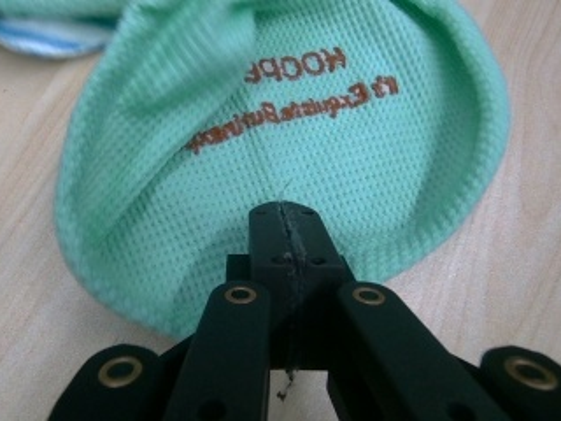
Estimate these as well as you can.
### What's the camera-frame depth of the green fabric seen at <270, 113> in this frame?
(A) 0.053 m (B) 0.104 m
(B)

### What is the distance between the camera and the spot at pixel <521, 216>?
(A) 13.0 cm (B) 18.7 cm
(A)

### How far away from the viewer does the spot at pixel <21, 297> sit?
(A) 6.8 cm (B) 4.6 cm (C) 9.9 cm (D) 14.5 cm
(C)

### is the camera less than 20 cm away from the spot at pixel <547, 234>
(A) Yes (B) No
(A)

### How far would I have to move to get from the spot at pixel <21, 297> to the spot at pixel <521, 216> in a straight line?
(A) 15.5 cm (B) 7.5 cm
(A)

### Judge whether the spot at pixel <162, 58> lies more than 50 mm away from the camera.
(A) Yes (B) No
(A)

